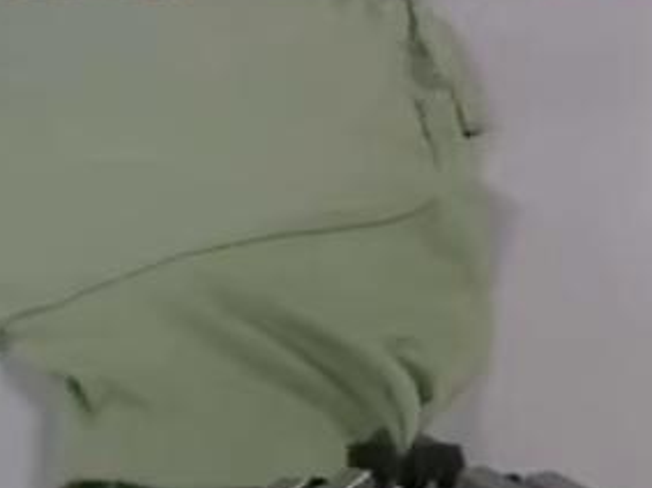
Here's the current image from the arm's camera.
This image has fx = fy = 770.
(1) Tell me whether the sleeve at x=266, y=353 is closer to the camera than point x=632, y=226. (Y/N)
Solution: Y.
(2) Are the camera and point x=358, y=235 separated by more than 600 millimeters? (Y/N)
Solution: N.
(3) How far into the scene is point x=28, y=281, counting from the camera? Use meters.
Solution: ~0.315 meters.
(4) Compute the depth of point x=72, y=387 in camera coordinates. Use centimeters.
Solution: ~25.5 centimeters.
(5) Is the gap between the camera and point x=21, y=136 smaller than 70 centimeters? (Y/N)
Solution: Y.
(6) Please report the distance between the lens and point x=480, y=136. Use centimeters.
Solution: ~41.2 centimeters.
